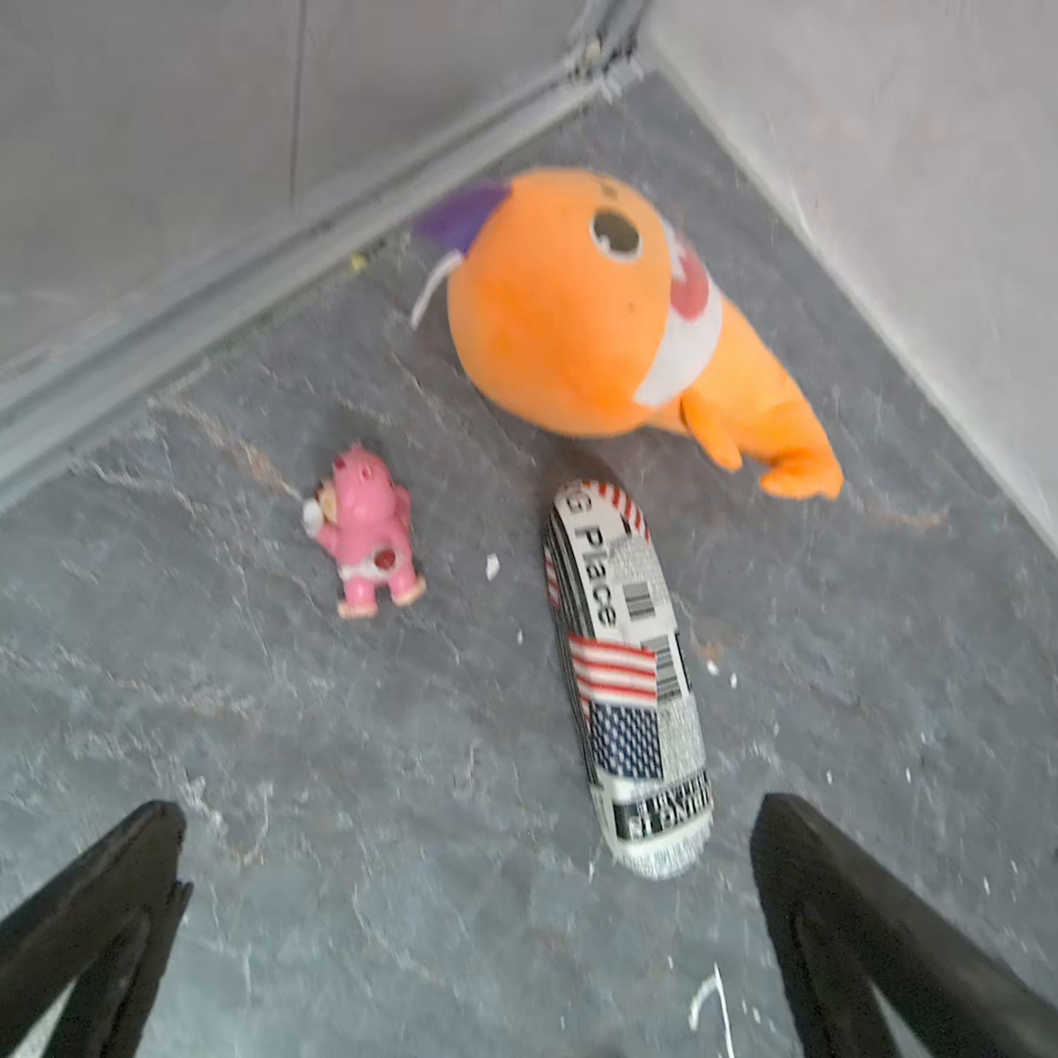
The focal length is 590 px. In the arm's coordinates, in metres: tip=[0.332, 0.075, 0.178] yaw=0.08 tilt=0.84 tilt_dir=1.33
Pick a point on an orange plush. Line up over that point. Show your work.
Orange plush: pixel (578, 313)
Going straight down, the gripper lands at: (338, 763)
Offset right in the picture ≈ 0.065 m
Offset up in the picture ≈ 0.150 m
Picture right, in the arm's axes = (cos(yaw), sin(yaw)) = (cos(0.08), sin(0.08)) = (0.997, 0.080)
Picture up, in the arm's axes = (-sin(yaw), cos(yaw)) = (-0.080, 0.997)
Move = offset right * picture right + offset up * picture up = 0.065 * (0.997, 0.080) + 0.150 * (-0.080, 0.997) = (0.053, 0.155) m
Target = tip + move = (0.332, 0.075) + (0.053, 0.155) = (0.385, 0.230) m
Distance to move = sqrt(0.053^2 + 0.155^2) = 0.164 m
Lined up before moving (within 0.02 m)? 0.164 >= 0.02, so no
